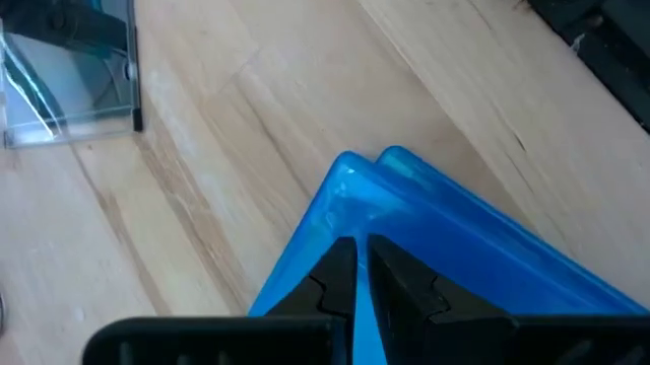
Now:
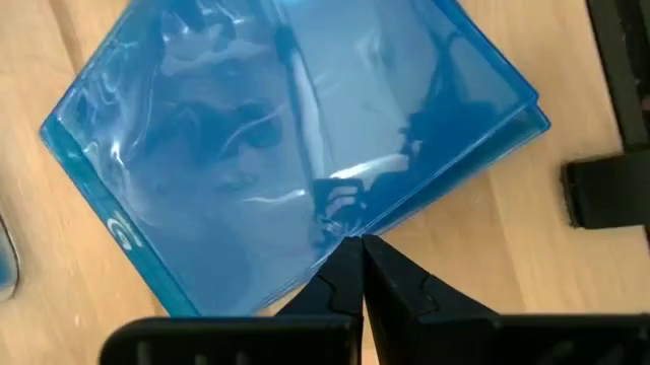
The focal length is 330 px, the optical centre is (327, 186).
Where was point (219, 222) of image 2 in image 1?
out of view
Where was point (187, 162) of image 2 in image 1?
out of view
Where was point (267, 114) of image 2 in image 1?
out of view
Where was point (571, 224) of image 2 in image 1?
out of view
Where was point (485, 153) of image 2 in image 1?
out of view
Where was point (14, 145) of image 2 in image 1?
out of view
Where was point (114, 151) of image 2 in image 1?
out of view
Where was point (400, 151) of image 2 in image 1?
out of view
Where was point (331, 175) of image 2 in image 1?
out of view
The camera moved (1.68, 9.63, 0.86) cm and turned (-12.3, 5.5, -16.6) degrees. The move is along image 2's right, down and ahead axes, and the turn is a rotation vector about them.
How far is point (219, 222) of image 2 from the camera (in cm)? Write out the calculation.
Match in image 1: out of view, so can't triangulate
Depth ≈ 14.2 cm
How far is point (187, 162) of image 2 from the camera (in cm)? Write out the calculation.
Match in image 1: out of view, so can't triangulate
Depth ≈ 14.3 cm
